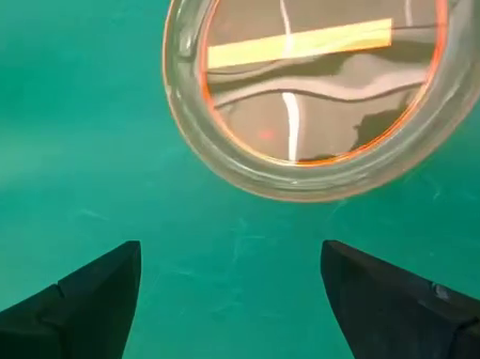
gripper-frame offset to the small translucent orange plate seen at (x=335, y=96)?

5.9 cm to the right, 4.1 cm up and 8.4 cm forward

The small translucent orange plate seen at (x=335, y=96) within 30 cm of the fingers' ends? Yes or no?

Yes

